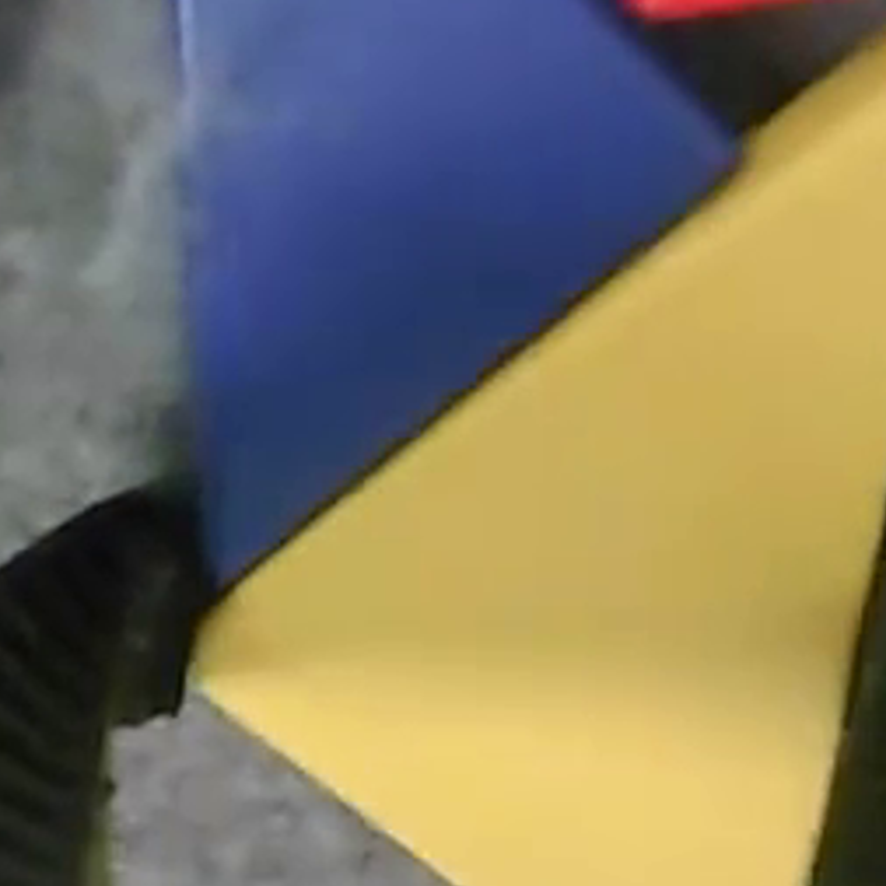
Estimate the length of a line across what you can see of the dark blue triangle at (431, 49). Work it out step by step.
Physical size: about 2.7 cm
Edges: (178, 66), (632, 36)
Size in pixels = sqrt((632 - 178)^2 + (66 - 36)^2) = 455 px
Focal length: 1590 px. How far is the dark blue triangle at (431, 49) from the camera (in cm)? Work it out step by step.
Distance from the camera = focal length * physical size / size in pixels = 1590 * 2.7 / 455 = 9.4 cm
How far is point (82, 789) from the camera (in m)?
0.09
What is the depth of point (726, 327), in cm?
10.0
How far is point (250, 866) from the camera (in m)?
0.14
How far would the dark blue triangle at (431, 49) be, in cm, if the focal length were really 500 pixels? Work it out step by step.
Distance from the camera = focal length * physical size / size in pixels = 500 * 2.7 / 455 = 3.0 cm
